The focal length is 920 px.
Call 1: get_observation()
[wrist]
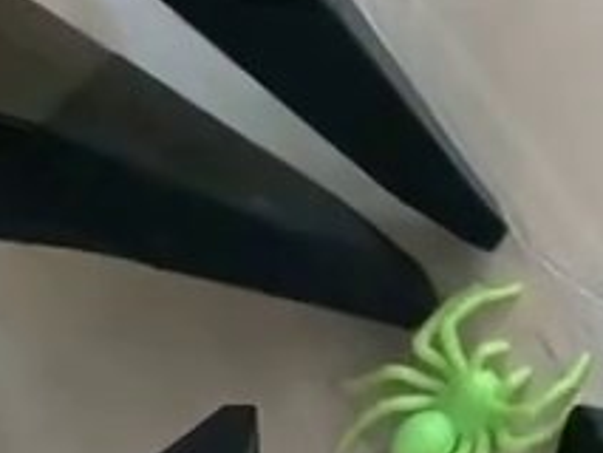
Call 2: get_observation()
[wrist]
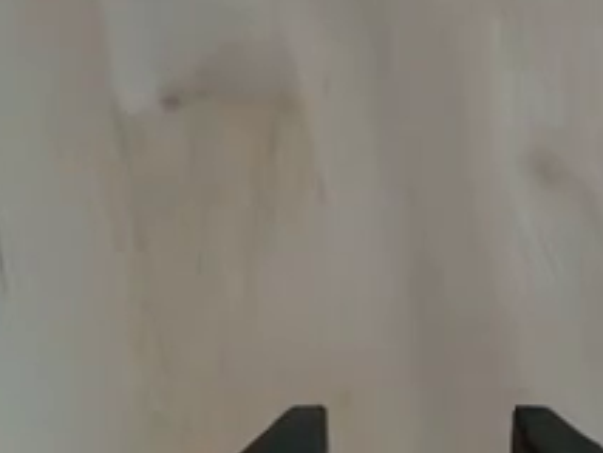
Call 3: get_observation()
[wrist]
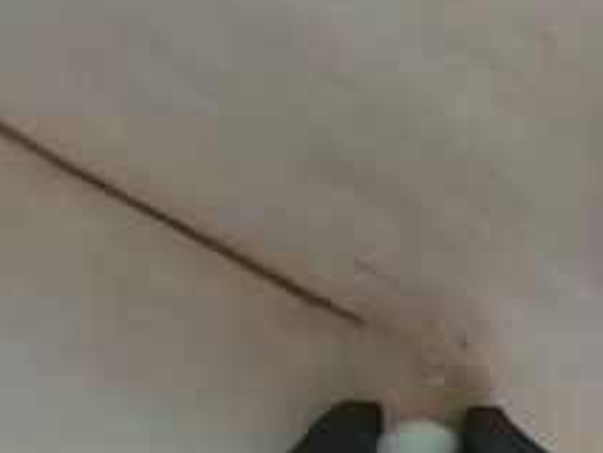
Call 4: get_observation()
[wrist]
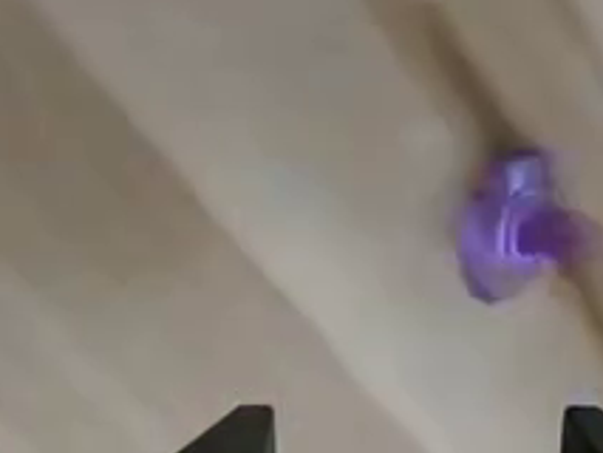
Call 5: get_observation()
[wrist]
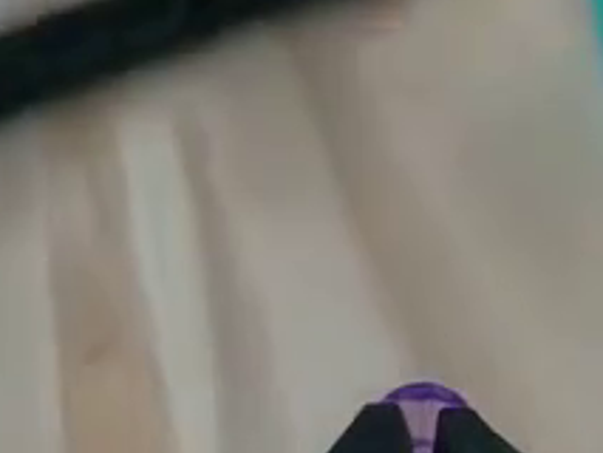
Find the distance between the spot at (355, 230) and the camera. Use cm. approximately 39.0 centimetres
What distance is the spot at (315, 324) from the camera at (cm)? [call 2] approximately 21.6 centimetres
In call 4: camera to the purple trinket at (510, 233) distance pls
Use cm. approximately 14.2 centimetres
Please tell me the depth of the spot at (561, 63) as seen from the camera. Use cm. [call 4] approximately 13.4 centimetres
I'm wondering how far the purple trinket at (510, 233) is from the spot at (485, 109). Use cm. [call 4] approximately 2.0 centimetres
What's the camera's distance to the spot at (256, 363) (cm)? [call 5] approximately 35.6 centimetres
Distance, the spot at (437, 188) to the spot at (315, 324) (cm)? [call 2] approximately 4.3 centimetres
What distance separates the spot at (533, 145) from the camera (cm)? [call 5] approximately 39.7 centimetres
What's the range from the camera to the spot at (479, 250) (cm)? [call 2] approximately 21.7 centimetres
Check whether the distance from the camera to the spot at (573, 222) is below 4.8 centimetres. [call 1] nope
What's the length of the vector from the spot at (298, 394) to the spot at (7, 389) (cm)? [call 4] approximately 4.3 centimetres
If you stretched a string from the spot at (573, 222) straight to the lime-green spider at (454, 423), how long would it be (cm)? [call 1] approximately 2.9 centimetres
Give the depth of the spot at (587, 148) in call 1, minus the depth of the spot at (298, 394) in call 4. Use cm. -2.7 centimetres
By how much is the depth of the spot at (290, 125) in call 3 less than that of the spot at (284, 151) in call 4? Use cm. 4.2 centimetres
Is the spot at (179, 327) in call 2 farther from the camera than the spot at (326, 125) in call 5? nope
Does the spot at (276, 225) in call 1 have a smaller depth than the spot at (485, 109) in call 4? yep
